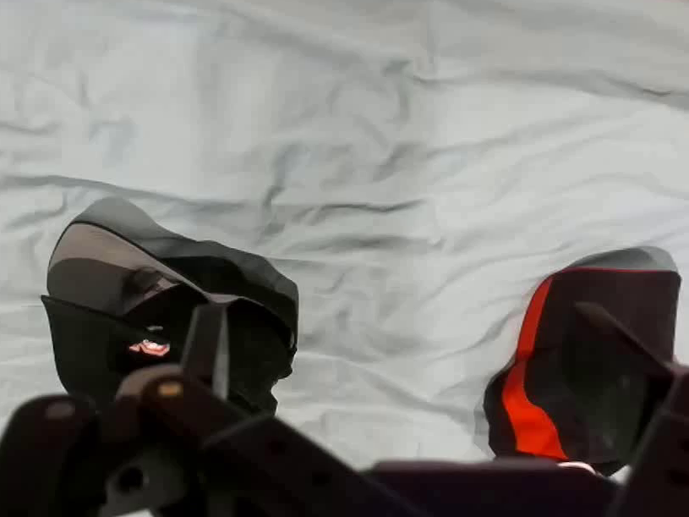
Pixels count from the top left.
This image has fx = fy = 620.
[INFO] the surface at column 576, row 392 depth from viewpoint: 0.161 m
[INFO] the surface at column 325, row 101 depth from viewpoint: 0.545 m
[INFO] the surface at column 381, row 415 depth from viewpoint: 0.701 m
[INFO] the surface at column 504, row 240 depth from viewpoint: 0.610 m
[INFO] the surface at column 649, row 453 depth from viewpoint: 0.095 m
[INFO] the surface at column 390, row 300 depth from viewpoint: 0.634 m
